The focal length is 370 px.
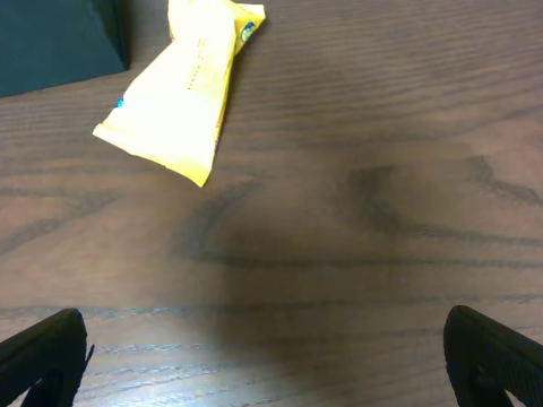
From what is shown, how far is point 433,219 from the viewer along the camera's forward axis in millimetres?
209

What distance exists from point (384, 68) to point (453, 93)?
0.151 ft

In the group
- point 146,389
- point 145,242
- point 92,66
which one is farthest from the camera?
point 92,66

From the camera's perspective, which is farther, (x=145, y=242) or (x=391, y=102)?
(x=391, y=102)

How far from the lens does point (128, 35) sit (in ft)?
0.793

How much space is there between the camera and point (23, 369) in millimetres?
73

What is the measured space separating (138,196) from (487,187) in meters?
0.201

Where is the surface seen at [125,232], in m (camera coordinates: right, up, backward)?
(-0.081, -0.016, -0.201)

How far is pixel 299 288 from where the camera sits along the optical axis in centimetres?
19.5

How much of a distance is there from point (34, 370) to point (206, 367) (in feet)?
0.382

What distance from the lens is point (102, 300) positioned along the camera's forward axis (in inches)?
7.46

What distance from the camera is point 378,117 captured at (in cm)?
22.8

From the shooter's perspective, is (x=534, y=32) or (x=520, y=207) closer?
(x=520, y=207)

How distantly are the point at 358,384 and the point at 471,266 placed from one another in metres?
0.088

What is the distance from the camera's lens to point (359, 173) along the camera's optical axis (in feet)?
0.708

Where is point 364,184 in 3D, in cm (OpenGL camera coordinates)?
(5.4, 1.1, -21.4)

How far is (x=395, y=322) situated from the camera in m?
0.191
